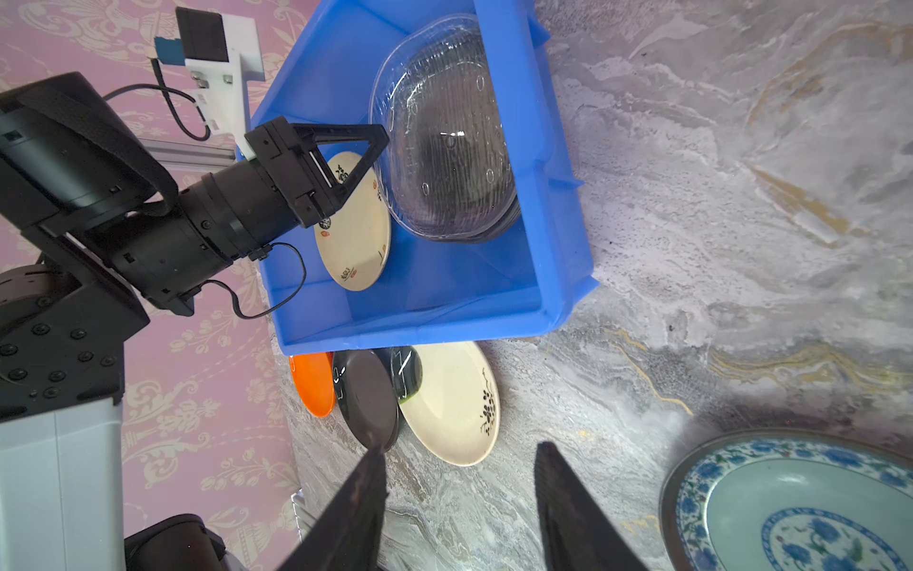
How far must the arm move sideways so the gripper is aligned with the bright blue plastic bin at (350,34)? left 0.088 m
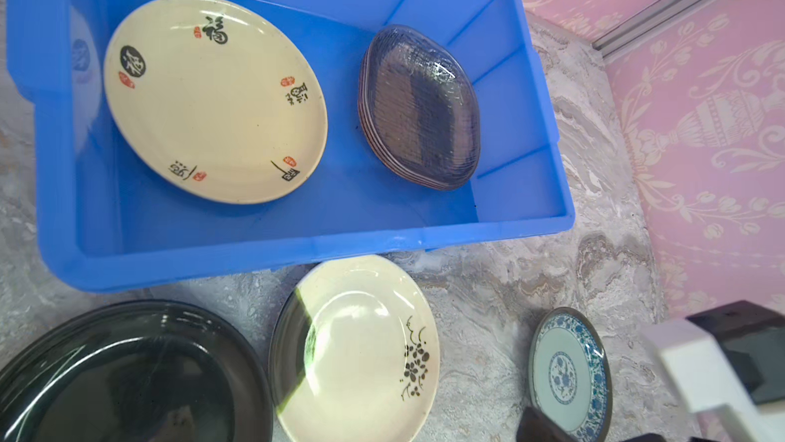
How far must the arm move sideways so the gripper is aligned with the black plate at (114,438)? left 0.137 m
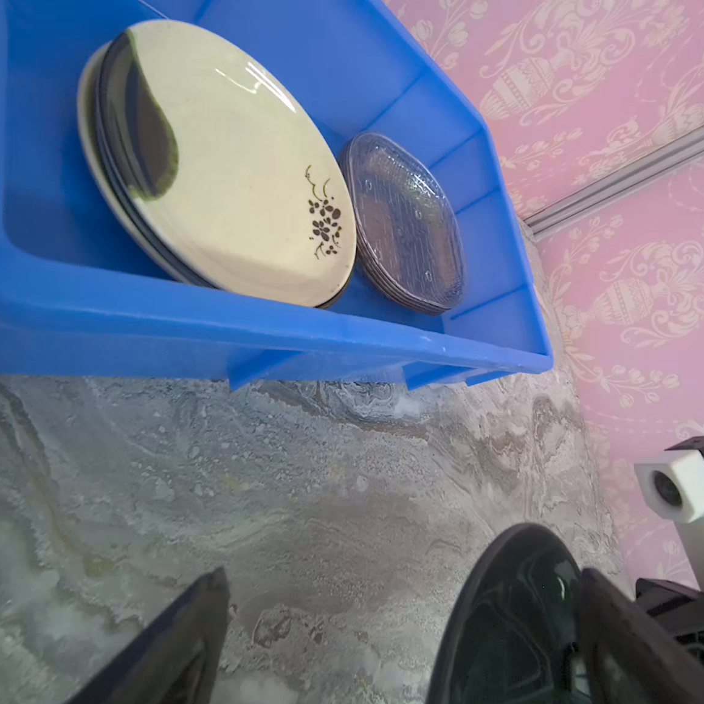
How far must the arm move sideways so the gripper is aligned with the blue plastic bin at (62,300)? left 0.074 m
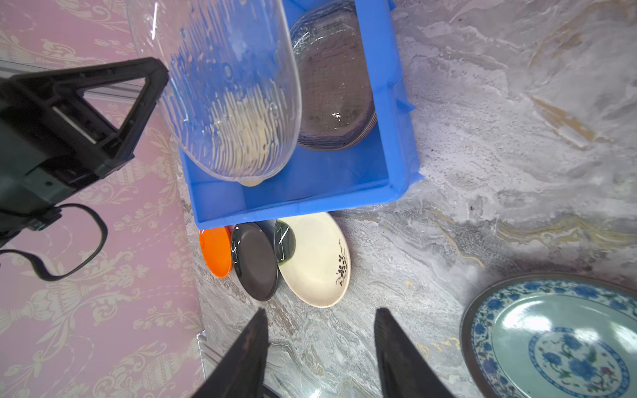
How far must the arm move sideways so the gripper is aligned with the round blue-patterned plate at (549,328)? right 0.196 m
